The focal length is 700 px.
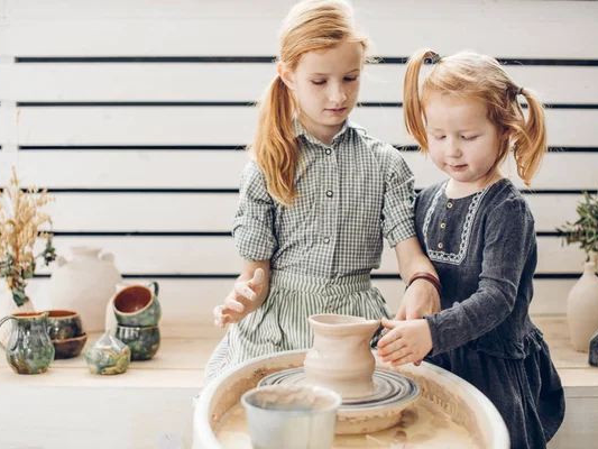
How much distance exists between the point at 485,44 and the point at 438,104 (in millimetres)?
1474

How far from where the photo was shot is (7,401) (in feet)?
7.60

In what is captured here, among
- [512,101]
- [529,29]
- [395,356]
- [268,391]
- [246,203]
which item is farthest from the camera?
[529,29]

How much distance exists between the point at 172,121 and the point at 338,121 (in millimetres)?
1279

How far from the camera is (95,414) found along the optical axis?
2.32 m

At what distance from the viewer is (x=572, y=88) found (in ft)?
10.4

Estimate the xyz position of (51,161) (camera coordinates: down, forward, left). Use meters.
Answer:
(-0.29, 3.18, 1.13)

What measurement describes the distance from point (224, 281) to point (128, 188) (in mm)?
614

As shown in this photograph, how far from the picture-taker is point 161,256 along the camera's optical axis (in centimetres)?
322

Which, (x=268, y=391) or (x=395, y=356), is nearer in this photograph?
(x=268, y=391)

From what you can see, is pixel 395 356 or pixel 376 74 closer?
pixel 395 356

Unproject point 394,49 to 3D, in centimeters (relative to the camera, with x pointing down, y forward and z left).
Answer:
(-78, 313, -43)

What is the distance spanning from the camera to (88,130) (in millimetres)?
3172

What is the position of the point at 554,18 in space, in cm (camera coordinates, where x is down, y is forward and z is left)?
(-92, 312, -115)

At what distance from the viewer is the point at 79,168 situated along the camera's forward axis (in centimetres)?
319

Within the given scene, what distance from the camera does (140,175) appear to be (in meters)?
3.18

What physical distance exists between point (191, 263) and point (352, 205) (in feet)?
4.15

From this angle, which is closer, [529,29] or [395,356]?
[395,356]

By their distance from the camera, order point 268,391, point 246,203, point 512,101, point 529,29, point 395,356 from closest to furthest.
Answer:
point 268,391
point 395,356
point 512,101
point 246,203
point 529,29

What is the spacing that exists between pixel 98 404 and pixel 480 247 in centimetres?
134

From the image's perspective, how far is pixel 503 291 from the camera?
1736 mm

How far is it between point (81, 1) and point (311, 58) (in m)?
1.58

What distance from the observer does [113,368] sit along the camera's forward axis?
2.41 metres
